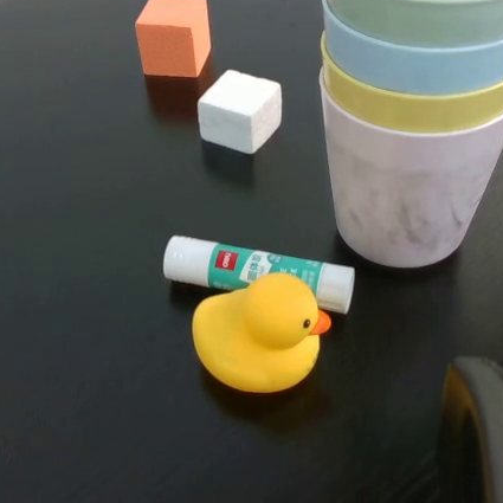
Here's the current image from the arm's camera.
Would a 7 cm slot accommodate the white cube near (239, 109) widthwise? yes
